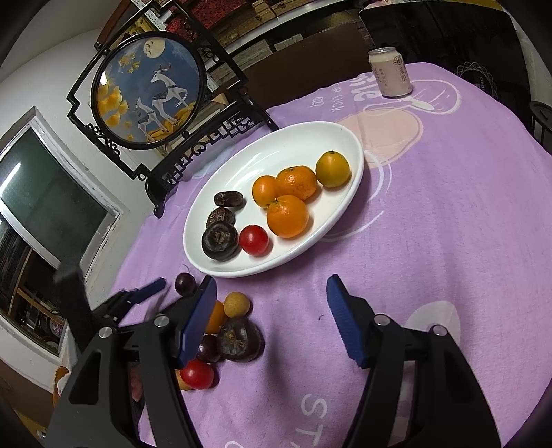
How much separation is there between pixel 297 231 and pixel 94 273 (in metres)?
1.378

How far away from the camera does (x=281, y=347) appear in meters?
0.152

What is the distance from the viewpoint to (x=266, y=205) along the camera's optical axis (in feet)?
0.803

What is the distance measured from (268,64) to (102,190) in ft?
4.198

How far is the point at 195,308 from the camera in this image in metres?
0.086

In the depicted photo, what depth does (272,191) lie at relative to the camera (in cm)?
23.9

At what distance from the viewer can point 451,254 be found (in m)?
0.115

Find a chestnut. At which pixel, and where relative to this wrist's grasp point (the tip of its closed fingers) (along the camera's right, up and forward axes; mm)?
(239,339), offset (-28, -57, 25)

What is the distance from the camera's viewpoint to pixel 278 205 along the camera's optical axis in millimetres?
194

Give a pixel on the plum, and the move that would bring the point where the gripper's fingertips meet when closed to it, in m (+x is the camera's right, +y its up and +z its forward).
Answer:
[185, 284], offset (-0.099, -0.030, 0.087)

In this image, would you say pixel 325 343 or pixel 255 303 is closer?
pixel 325 343

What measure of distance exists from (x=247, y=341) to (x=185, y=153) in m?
0.501

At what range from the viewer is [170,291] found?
0.911ft

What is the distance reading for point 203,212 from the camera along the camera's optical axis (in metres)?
0.319

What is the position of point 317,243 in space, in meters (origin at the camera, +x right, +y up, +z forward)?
(0.042, -0.018, 0.198)

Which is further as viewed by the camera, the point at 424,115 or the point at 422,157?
the point at 424,115

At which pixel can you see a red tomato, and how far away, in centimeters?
(196, 374), 14.5 centimeters

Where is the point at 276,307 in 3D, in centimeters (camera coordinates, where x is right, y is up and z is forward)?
(0.3, -7.3, 17.9)

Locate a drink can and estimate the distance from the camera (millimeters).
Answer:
(390, 71), 246 millimeters

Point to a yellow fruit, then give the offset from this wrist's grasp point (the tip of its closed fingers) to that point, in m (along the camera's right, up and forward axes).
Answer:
[236, 304], offset (-0.034, -0.035, 0.052)

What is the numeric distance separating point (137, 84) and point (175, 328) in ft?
1.761

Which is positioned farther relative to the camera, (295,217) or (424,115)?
(424,115)
